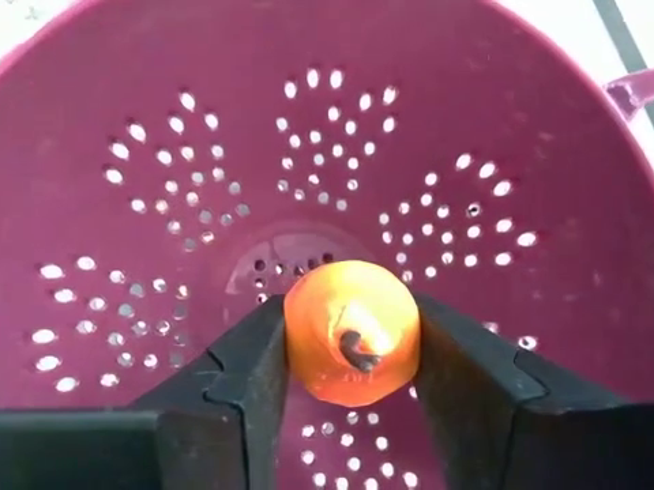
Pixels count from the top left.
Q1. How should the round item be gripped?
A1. Gently, to avoid squashing it

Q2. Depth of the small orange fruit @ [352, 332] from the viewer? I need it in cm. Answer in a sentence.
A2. The range from the camera to the small orange fruit @ [352, 332] is 8.3 cm.

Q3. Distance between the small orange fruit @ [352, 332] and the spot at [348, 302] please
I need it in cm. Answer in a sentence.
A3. In the real scene, the small orange fruit @ [352, 332] and the spot at [348, 302] are separated by 0.6 cm, point to point.

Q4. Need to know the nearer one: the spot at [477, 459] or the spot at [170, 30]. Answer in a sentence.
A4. Of the spot at [170, 30] and the spot at [477, 459], the one nearer the lens is the spot at [477, 459].

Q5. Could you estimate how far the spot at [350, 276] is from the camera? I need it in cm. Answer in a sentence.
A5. The camera depth at the spot at [350, 276] is 9.0 cm.

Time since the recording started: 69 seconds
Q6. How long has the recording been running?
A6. 69 seconds

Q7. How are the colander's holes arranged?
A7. They are grouped in petal-like clusters around the center.

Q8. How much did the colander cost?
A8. I can't tell its price from the photo.

